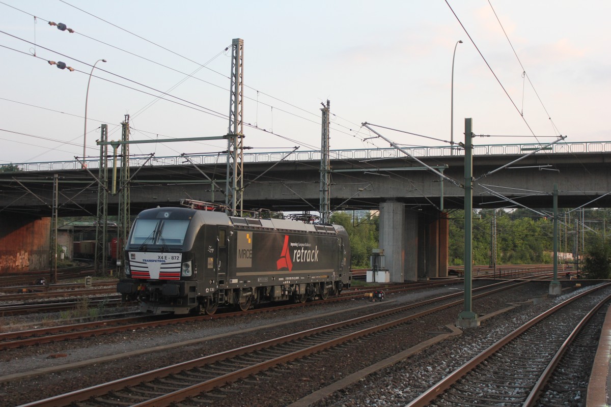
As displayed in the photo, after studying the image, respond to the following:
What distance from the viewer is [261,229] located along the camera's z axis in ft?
67.8

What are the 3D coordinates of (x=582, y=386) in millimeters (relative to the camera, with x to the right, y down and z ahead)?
(4788, 3167, 9961)

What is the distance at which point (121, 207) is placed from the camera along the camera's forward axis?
145 feet

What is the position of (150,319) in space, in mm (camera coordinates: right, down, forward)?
(-4647, 3499, 17312)

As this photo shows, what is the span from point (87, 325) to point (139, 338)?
214 centimetres

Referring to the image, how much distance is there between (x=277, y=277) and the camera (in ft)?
71.2

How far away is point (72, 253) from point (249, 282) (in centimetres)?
6671

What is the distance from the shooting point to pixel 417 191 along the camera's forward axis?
41875 mm

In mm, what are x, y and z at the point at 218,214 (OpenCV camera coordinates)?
(-2811, 352, 18531)

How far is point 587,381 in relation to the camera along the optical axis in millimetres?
10273

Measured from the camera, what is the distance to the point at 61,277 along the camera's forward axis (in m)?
45.2

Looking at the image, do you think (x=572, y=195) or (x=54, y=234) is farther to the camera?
(x=572, y=195)

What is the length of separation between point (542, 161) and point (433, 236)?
68.3 feet

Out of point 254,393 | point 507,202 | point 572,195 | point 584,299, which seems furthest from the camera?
point 507,202

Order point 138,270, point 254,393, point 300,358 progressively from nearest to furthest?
point 254,393, point 300,358, point 138,270

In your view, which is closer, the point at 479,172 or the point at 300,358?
the point at 300,358

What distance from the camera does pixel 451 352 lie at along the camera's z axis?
1271 cm

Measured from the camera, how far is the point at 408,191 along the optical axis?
42.2 metres

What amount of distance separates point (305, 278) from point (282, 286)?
1.62 m

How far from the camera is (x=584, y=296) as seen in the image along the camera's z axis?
109 ft

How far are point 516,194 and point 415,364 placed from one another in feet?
102

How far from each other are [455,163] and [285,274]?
2119 centimetres

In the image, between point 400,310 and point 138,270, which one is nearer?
point 138,270
